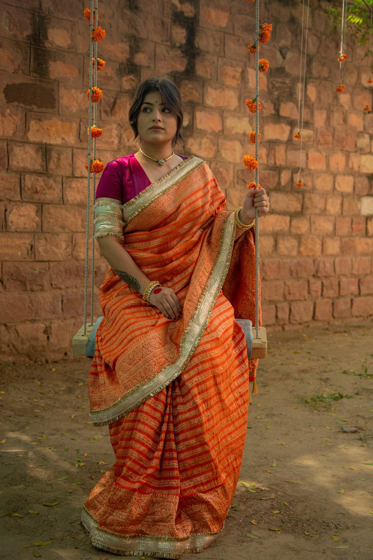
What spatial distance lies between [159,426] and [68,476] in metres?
0.93

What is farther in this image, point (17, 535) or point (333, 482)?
point (333, 482)

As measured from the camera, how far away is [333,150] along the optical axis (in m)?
6.47

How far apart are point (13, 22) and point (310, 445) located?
4035 millimetres

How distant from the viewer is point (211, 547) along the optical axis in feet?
6.61

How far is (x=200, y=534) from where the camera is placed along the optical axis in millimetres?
1998

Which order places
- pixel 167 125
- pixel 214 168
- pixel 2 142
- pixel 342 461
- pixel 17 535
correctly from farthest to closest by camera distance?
pixel 214 168, pixel 2 142, pixel 342 461, pixel 167 125, pixel 17 535

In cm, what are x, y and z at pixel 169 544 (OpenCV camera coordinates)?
(-6, 100, 191)

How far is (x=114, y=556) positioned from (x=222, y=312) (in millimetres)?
1103

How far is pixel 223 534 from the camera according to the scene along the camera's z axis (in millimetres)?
2125

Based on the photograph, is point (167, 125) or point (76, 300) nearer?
point (167, 125)

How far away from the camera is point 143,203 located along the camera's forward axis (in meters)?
2.40

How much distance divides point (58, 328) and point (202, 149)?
237 centimetres

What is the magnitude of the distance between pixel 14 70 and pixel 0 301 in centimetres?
195

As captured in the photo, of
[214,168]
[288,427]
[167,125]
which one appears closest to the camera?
[167,125]

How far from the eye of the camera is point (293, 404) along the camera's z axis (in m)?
4.01

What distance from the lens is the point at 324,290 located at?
21.4 ft

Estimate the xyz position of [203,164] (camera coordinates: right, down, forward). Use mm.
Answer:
(87, -601, 2631)

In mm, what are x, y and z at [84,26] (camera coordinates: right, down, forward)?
(-927, -2296, 4586)

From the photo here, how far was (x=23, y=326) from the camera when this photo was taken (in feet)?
14.6

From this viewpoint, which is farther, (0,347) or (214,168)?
(214,168)

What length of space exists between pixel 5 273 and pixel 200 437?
291 centimetres

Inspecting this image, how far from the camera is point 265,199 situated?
2.50 metres
